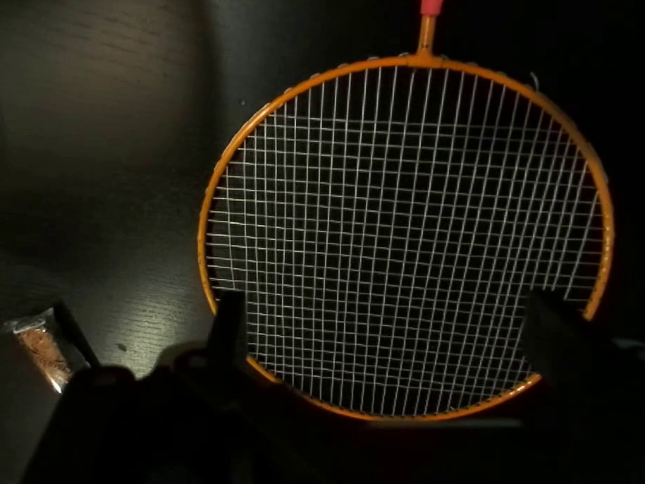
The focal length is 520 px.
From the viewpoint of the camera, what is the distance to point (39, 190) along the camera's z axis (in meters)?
0.392

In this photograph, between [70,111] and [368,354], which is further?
[368,354]

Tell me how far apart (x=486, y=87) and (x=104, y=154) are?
270mm

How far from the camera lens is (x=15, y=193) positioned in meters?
0.394

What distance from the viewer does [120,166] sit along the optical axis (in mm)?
379

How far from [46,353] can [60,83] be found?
0.225 meters

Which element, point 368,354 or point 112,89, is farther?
point 368,354

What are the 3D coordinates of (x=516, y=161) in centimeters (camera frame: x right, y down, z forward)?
(12.8, -5.4, 35.3)

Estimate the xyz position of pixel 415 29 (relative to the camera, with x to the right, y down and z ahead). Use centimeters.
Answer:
(5.7, -13.2, 32.8)

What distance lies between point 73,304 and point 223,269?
0.142m

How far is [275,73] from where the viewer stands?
0.344 meters

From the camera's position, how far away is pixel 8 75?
35.7 cm

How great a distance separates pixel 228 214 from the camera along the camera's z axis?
38.4 cm

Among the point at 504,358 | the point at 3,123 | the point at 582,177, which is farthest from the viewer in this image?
the point at 504,358

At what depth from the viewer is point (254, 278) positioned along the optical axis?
1.332ft

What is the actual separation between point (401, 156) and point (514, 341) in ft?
0.562

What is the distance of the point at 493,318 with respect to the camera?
400 millimetres

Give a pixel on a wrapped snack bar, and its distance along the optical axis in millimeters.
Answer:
[44,354], 426 millimeters
